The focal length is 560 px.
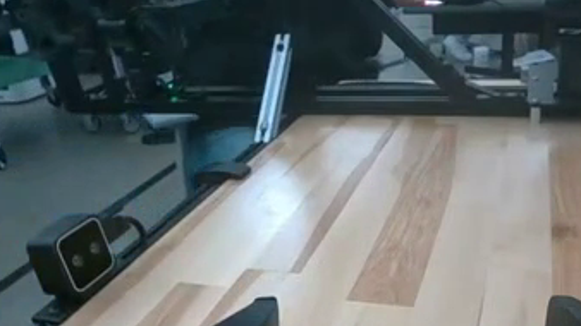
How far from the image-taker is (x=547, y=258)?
0.38 meters

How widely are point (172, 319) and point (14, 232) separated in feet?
7.73

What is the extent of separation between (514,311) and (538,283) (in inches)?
1.44

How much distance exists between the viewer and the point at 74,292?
399 mm

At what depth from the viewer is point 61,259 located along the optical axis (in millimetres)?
389

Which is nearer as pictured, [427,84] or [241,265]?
[241,265]

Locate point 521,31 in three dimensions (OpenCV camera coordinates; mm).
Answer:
(463, -263, 1095)

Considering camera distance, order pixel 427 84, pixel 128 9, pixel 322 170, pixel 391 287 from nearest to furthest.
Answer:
pixel 391 287 → pixel 322 170 → pixel 427 84 → pixel 128 9

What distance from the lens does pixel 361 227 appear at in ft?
1.51

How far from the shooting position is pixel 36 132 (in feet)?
12.45

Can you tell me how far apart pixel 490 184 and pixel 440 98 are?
9.08 inches

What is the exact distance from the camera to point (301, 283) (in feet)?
1.29

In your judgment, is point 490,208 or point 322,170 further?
point 322,170

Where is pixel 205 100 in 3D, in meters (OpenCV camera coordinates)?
(-0.119, -0.088, 0.840)

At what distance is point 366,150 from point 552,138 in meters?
0.20

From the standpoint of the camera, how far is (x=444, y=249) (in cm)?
41.1

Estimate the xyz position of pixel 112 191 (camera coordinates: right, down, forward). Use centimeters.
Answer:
(-82.5, 14.2, 274.7)

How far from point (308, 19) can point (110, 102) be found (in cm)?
34.4

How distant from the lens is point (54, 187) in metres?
2.88

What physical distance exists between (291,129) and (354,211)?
25.2 cm

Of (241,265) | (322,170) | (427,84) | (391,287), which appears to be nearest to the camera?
(391,287)

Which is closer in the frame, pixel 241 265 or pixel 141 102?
pixel 241 265

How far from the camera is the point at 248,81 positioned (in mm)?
862
